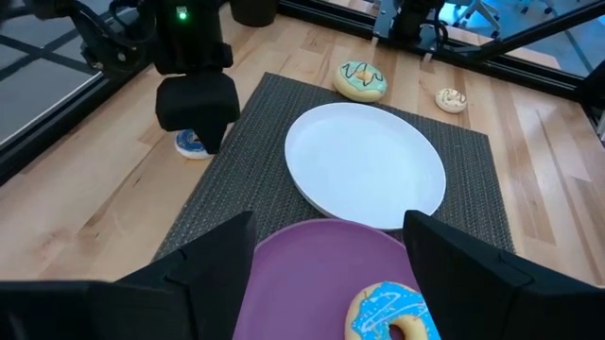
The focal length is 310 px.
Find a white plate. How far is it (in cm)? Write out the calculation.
Position in the image: (364, 161)
Edges: (286, 145), (446, 185)
Size in pixels = sqrt((446 - 286)^2 + (185 - 145)^2) = 165 px
Real size: about 19.3 cm
Distance = focal length * real size / size in pixels = 310 * 19.3 / 165 = 36.3 cm
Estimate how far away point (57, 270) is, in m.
0.25
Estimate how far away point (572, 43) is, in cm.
311.4
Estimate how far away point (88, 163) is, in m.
0.32
